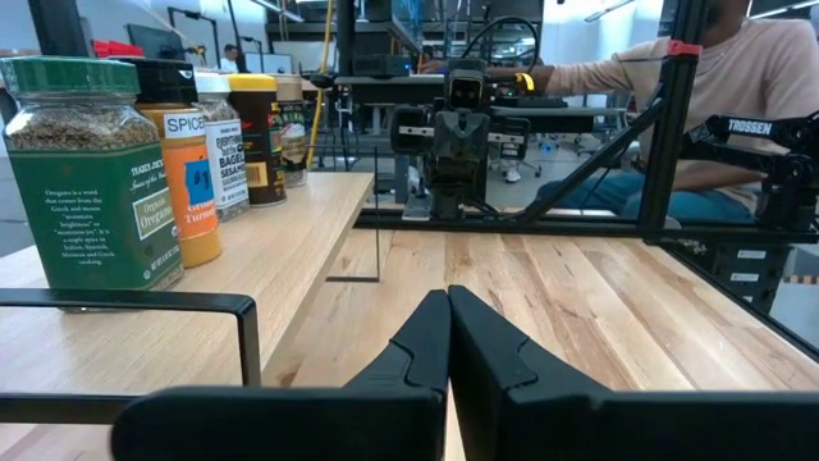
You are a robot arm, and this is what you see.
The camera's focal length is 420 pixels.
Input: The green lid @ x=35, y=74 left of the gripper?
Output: Yes.
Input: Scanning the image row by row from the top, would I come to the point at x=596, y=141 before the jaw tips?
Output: Yes.
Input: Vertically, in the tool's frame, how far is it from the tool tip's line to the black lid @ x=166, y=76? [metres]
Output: 0.060 up
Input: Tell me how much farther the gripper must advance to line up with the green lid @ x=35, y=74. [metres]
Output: 0.068
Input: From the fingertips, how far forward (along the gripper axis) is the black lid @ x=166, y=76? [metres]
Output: 0.123
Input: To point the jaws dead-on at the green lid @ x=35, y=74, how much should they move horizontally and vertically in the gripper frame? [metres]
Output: 0.151 left, 0.059 up
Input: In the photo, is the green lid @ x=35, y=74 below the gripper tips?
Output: No.
